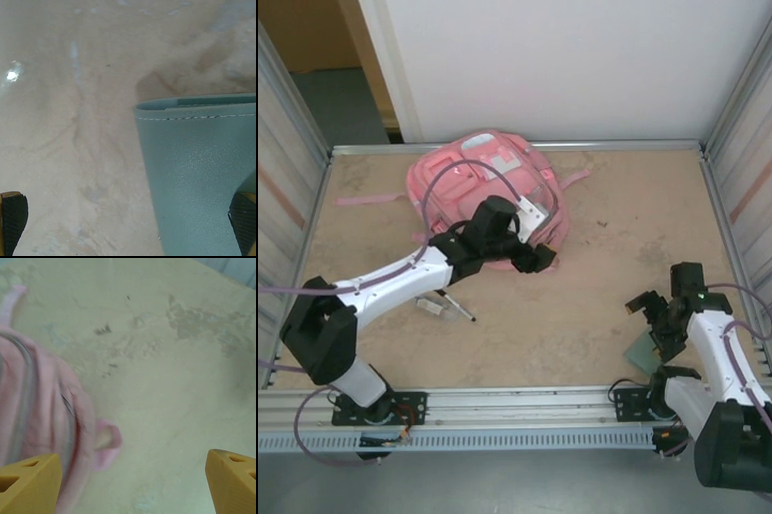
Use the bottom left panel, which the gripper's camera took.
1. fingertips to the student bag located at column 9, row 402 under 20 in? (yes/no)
Yes.
